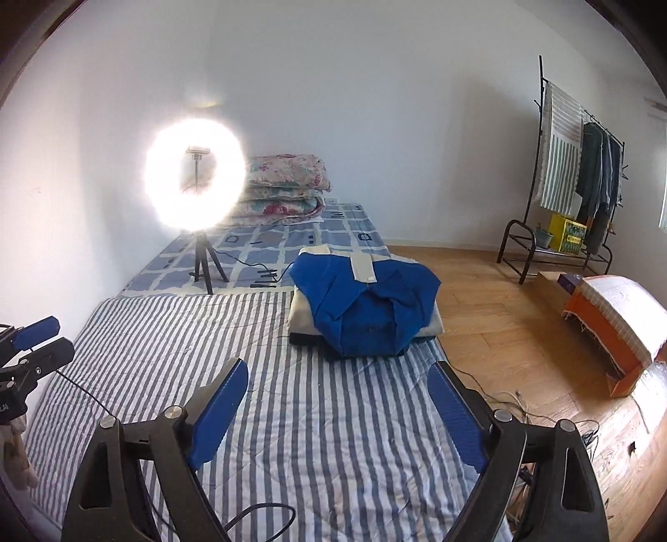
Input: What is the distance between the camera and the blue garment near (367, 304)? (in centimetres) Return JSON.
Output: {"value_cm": 49.4}
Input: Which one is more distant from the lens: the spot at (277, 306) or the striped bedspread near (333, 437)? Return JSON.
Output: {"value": "spot at (277, 306)"}
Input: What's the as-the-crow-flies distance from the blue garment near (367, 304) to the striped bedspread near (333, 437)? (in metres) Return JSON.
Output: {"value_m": 0.256}
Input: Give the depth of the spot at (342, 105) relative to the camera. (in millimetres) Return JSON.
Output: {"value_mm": 1301}
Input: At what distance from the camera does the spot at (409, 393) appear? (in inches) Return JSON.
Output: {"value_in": 16.6}
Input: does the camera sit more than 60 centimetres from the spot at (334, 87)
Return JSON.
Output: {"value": true}
